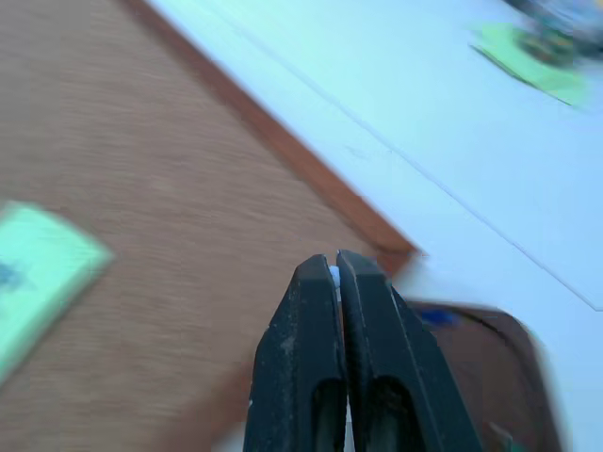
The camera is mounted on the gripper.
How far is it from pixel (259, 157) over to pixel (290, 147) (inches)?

Approximately 0.8 inches.

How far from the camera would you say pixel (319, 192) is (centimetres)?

Maybe 20.1 centimetres.

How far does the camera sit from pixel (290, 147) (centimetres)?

It's 21.2 centimetres away.

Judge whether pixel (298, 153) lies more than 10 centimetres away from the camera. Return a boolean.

true

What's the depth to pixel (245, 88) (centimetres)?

Close to 24.3 centimetres.

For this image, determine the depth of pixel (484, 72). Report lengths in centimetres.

Its depth is about 32.8 centimetres.

